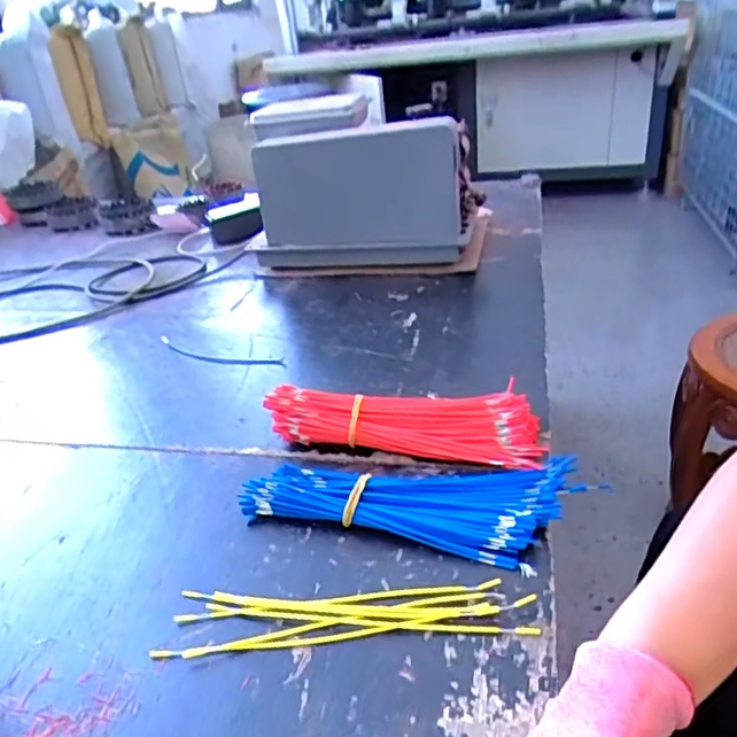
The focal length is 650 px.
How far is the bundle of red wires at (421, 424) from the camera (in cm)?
61.4
